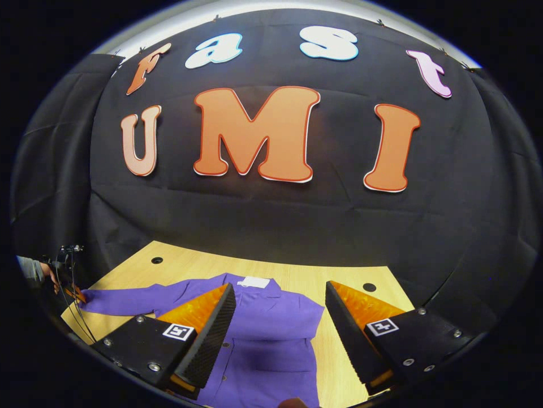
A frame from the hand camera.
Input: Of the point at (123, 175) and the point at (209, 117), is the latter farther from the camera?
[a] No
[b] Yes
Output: [a] No
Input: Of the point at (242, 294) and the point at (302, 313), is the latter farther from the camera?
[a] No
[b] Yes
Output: [a] No
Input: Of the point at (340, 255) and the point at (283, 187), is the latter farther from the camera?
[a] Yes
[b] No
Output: [b] No
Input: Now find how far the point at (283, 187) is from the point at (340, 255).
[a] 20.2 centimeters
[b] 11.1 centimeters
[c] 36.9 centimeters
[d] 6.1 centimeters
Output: [c] 36.9 centimeters
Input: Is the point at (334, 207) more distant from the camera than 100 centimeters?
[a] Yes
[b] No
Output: [b] No
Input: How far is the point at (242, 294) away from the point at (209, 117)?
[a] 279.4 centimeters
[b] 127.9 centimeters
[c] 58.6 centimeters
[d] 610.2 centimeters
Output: [c] 58.6 centimeters
